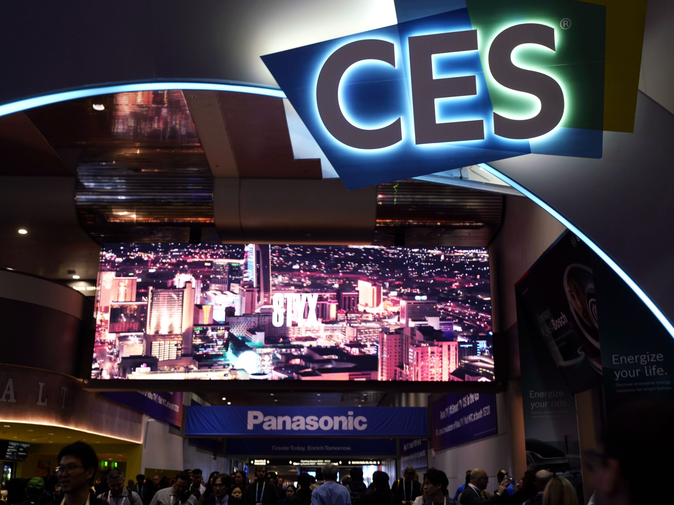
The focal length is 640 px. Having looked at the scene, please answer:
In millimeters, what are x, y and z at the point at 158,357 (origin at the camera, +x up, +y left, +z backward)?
(-1660, 2814, -10092)

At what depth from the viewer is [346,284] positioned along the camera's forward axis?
1045cm

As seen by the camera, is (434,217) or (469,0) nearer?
(469,0)

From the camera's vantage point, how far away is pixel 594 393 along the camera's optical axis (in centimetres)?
704

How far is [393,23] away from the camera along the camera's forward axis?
322 cm

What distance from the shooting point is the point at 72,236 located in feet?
35.7

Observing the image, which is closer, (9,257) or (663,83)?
(663,83)

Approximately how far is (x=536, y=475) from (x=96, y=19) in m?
3.73

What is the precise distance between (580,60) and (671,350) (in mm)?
2287

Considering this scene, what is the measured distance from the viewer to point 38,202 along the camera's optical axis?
10017 mm

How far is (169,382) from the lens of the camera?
9986 millimetres

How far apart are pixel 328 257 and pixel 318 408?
460 centimetres

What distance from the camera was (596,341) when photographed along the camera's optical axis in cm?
629

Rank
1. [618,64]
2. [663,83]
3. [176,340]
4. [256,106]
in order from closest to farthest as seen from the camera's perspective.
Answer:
[618,64] < [663,83] < [256,106] < [176,340]

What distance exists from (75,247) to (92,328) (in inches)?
59.5

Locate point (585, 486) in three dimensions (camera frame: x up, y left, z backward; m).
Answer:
(-2.41, -2.56, -6.66)

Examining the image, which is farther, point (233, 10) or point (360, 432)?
point (360, 432)

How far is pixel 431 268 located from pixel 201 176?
398 centimetres

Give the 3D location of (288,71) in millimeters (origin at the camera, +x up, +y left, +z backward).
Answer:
(889, 240, -3149)

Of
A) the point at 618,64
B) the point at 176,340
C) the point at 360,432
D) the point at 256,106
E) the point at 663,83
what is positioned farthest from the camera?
the point at 360,432

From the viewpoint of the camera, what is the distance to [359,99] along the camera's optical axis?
10.4 feet

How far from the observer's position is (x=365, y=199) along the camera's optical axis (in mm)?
10172

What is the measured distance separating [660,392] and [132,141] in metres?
7.61
